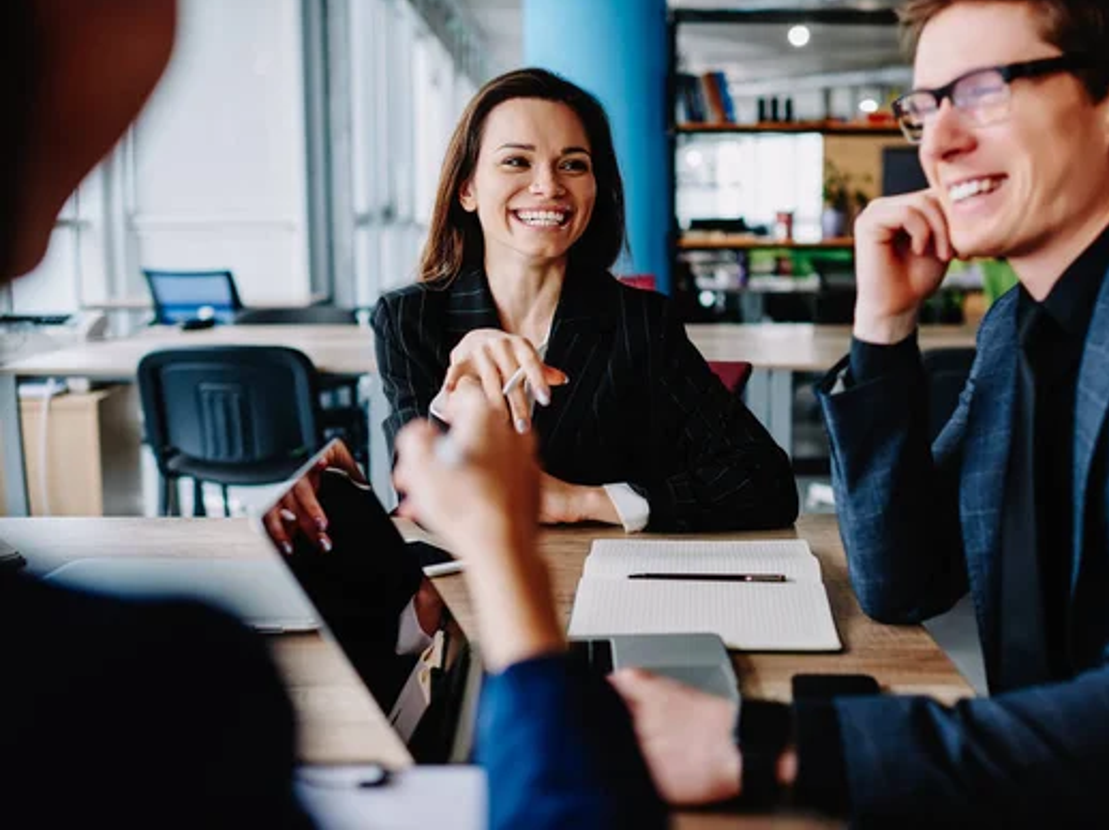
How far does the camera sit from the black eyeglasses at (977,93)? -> 147.5 cm
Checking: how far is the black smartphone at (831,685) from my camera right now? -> 135.2 cm
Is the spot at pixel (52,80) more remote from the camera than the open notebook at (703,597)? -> No
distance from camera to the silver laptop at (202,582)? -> 158.2 cm
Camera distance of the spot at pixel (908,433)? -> 155.5 cm
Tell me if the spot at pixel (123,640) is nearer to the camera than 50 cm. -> No
